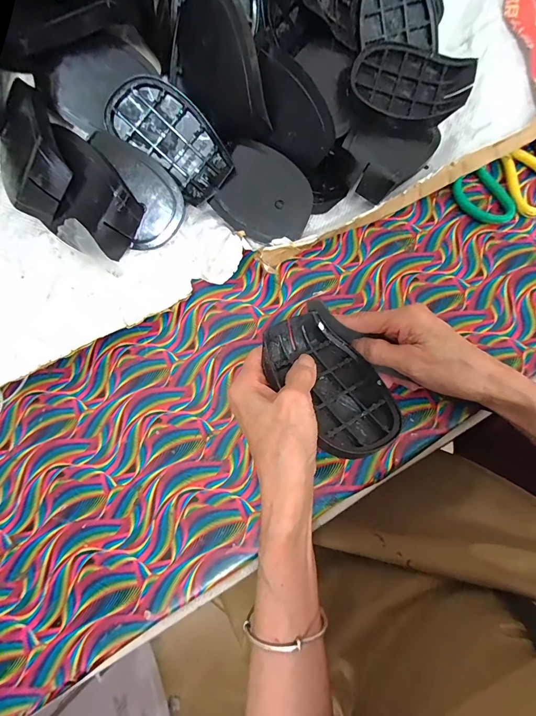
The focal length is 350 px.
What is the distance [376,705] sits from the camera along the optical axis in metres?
0.33

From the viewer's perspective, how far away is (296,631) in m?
0.24

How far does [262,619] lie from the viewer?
238mm

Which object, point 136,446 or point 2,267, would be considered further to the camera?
point 2,267

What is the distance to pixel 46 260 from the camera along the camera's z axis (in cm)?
37.4

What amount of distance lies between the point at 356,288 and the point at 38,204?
1.070ft

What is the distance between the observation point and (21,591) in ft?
0.99

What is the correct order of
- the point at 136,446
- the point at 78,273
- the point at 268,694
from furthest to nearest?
the point at 78,273, the point at 136,446, the point at 268,694

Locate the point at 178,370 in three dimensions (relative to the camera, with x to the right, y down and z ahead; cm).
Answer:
(-9.1, 1.3, 35.5)

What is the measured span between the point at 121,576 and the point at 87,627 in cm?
4.3

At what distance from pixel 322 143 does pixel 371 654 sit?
1.730ft

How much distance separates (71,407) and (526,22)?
678 mm

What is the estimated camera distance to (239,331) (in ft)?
1.20

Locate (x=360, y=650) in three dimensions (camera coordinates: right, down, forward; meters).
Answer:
(0.097, 0.306, 0.367)

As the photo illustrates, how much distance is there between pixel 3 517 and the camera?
0.32m

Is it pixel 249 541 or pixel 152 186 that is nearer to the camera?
pixel 249 541

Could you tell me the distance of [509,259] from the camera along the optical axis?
0.38m

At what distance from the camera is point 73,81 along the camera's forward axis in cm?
34.5

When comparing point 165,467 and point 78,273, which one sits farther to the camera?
point 78,273

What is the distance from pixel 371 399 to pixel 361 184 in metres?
0.24

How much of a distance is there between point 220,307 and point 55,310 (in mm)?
170

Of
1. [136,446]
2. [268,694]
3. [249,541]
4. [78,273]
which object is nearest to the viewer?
[268,694]

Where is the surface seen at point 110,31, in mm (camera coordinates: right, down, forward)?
(-153, -317, 340)
